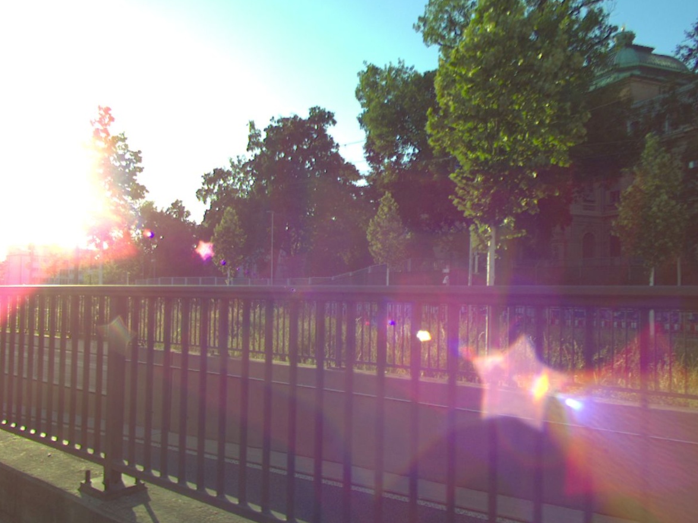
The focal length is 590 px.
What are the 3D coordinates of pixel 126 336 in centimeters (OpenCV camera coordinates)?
(-542, 177, 1388)

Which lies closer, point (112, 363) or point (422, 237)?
point (112, 363)

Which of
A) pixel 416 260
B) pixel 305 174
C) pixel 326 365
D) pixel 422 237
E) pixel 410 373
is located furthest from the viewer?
pixel 305 174

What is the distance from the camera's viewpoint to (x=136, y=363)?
35.2 feet

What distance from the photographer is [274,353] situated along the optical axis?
35.5 ft

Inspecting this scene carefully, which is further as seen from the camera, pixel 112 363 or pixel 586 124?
pixel 112 363

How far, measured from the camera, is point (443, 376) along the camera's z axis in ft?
29.7

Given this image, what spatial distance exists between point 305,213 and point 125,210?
143 ft

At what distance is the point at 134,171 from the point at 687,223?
1713 centimetres

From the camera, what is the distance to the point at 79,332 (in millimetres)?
12374

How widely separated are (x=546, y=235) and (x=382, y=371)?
46518 millimetres

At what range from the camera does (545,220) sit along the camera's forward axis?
162 ft

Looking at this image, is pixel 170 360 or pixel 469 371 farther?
pixel 170 360

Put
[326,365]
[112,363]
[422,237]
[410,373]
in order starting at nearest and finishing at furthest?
[410,373], [326,365], [112,363], [422,237]

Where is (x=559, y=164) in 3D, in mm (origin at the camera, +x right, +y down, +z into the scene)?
(2921, -1325, 8897)

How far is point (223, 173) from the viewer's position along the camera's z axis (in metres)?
64.5

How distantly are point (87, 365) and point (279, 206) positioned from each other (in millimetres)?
45812

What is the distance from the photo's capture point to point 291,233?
64.4m

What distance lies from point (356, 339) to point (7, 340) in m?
8.92

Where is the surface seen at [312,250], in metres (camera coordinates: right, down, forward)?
(-3.71, -1.09, 59.28)

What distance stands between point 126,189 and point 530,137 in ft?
32.5

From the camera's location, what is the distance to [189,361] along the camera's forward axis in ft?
33.0

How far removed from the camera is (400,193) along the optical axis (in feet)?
128
